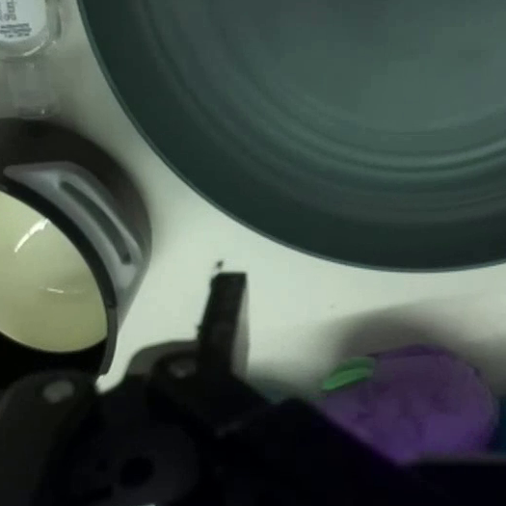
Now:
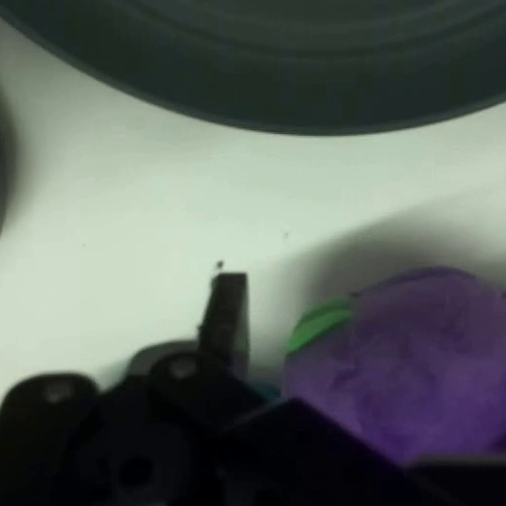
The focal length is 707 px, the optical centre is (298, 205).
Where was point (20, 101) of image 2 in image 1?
[163, 201]
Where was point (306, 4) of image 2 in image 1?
[369, 172]
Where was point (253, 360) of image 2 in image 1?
[295, 384]
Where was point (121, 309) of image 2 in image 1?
hidden
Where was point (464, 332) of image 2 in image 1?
[444, 398]
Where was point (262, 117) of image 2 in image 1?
[333, 251]
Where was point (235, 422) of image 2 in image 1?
on the gripper
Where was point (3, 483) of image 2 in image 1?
on the gripper
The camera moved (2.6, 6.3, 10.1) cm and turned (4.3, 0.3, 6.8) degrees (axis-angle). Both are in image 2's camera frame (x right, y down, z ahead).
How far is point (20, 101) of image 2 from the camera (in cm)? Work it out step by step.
In image 1: (163, 201)
Lens distortion: small
With the camera's turn undone = (163, 201) rotated by (-4.3, -0.3, -6.8) degrees = (162, 270)
Shift in y = 270 - 101 = 169 px
Pixels from centre = 270 - 205 = 65 px
Depth = (focal length · move down - pixels from centre · move ahead) / shift = (707 · 6.3 - 65 · 10.1) / 169 = (4454.1 - 656.5) / 169 = 3797.6 / 169 = 22.5 cm
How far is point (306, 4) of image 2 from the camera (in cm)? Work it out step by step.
In image 1: (369, 172)
Lens distortion: small
With the camera's turn undone = (369, 172) rotated by (-4.3, -0.3, -6.8) degrees = (364, 217)
Shift in y = 217 - 4 = 213 px
Pixels from centre = 217 - 205 = 12 px
Depth = (focal length · move down - pixels from centre · move ahead) / shift = (707 · 6.3 - 12 · 10.1) / 213 = (4454.1 - 121.2) / 213 = 4332.9 / 213 = 20.3 cm
